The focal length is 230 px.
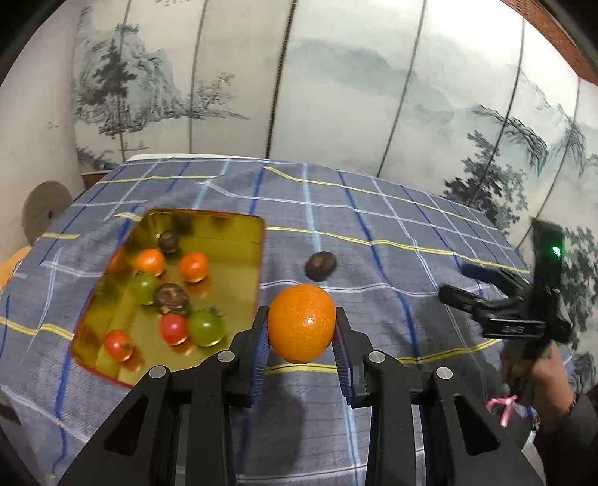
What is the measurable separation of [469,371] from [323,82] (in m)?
0.94

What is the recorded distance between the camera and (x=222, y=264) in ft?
0.96

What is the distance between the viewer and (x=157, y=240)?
0.896 feet

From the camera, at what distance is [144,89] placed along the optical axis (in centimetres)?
76.2

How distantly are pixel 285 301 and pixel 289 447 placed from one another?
14.9 cm

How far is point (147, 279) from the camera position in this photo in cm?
21.1

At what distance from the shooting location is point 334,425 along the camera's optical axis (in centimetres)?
16.5

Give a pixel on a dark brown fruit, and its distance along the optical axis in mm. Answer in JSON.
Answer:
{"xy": [320, 264], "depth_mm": 290}

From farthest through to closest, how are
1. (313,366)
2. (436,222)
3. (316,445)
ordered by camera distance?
(436,222), (313,366), (316,445)

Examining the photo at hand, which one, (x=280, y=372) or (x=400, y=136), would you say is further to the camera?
(x=400, y=136)

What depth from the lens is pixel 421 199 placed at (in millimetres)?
600

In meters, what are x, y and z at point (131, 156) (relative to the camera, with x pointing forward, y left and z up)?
(1.014, 1.010, 0.583)

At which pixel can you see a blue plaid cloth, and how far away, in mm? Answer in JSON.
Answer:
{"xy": [392, 231], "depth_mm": 428}

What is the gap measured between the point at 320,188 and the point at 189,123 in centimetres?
91.2

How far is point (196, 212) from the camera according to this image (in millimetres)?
288

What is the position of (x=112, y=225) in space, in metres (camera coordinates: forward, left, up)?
(0.262, 0.286, 0.041)

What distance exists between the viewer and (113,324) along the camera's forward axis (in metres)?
0.19

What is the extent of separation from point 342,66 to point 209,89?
1.981 feet

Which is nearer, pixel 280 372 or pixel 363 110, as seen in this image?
pixel 280 372
